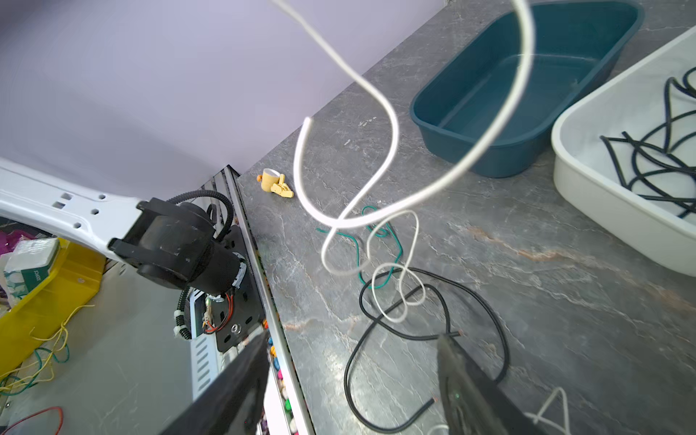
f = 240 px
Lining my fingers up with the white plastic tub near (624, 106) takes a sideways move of 27.4 centimeters right.
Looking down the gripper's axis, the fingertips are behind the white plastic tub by 19.4 centimeters.
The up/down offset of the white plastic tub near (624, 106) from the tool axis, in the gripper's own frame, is 6.4 centimeters up.
